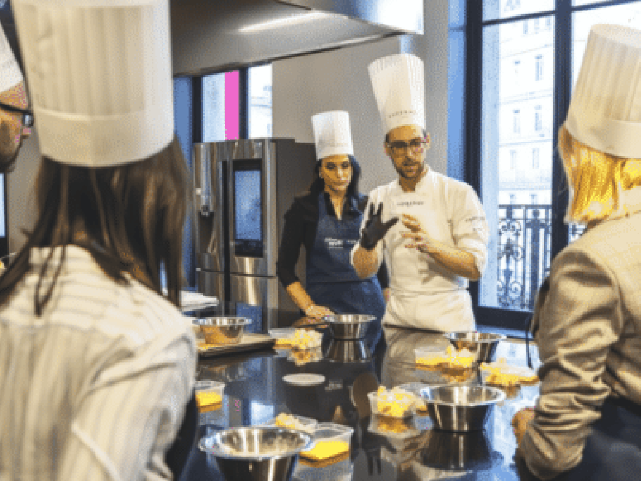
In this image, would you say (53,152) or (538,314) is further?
(538,314)

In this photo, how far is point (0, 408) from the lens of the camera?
2.34 feet

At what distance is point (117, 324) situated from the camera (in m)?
0.68

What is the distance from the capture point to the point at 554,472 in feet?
3.89

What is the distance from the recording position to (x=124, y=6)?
0.72 metres

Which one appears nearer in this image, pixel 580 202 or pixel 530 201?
pixel 580 202

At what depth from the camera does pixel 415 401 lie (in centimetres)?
152

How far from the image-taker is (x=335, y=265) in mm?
3083

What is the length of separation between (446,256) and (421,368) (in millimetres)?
649

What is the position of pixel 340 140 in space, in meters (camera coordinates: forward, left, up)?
(3.36, -0.09, 0.47)

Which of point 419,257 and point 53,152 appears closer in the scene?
point 53,152

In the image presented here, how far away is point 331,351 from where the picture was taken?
7.27 ft

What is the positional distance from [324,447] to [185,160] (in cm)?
65

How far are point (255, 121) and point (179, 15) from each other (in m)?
4.02

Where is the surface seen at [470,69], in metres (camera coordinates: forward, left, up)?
(5.32, -1.12, 1.28)

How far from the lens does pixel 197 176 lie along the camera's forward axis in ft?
18.2

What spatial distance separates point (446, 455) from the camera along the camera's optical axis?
127cm

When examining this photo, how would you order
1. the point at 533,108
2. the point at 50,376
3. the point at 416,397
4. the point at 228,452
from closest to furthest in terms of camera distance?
the point at 50,376 < the point at 228,452 < the point at 416,397 < the point at 533,108

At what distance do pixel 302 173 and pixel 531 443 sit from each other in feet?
13.2

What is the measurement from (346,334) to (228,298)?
9.97ft

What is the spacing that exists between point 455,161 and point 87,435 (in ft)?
15.7

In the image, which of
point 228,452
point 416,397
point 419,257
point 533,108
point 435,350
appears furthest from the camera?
point 533,108

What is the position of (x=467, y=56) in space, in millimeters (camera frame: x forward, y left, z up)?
(5336, -1105, 1380)
